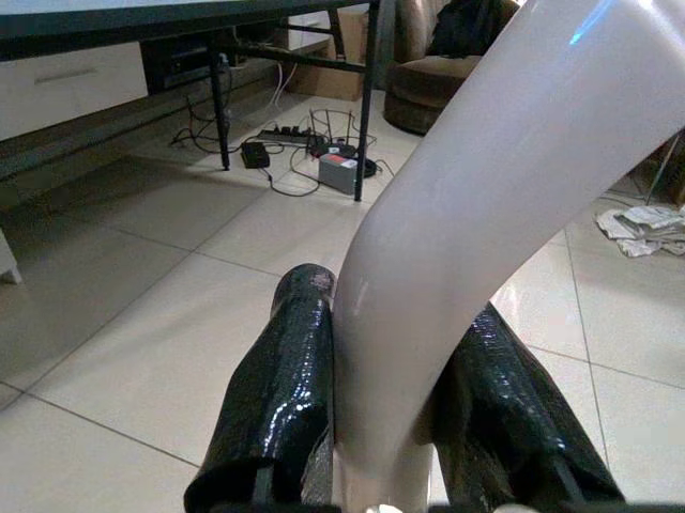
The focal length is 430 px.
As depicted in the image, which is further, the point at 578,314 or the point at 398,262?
the point at 578,314

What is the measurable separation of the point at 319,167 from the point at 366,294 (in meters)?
1.496

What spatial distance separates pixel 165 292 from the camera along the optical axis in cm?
101.5

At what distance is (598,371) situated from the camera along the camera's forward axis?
2.982 feet

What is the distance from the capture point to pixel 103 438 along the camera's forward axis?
72.5 cm

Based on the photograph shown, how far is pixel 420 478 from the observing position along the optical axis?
0.082 m

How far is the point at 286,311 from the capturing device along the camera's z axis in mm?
73

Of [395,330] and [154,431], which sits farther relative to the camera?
[154,431]

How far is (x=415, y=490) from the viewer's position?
83mm

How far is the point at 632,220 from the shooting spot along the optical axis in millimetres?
1334

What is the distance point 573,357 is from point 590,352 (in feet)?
0.157

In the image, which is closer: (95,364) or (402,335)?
(402,335)

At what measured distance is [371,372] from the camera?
0.066 m

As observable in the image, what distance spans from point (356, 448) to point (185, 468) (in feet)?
2.416

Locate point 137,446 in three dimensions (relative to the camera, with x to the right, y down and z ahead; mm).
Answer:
(-344, 323, 718)

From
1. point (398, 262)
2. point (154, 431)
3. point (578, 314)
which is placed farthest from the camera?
point (578, 314)

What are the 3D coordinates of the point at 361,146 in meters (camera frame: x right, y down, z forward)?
(0.055, -0.332, 1.355)

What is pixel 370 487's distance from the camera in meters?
0.080

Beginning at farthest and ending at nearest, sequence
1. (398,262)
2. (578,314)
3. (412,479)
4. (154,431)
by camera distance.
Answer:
(578,314) → (154,431) → (412,479) → (398,262)

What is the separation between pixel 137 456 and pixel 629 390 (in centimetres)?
93.2

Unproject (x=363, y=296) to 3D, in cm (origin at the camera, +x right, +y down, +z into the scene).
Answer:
(0.3, 0.6, 6.3)

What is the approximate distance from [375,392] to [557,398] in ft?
0.088
